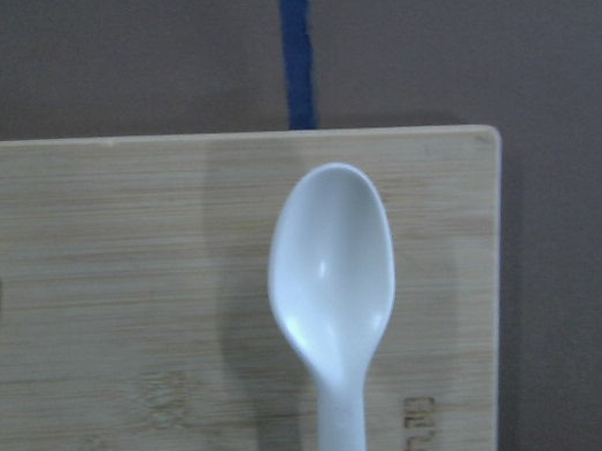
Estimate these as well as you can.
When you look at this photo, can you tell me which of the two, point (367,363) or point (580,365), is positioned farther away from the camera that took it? point (580,365)
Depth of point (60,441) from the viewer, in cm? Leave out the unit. 17.0
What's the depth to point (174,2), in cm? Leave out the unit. 16.7
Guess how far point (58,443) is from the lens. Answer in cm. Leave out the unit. 17.0
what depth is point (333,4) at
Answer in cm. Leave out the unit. 16.9
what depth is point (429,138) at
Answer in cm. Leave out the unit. 16.6
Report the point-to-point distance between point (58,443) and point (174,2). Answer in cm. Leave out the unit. 14.4
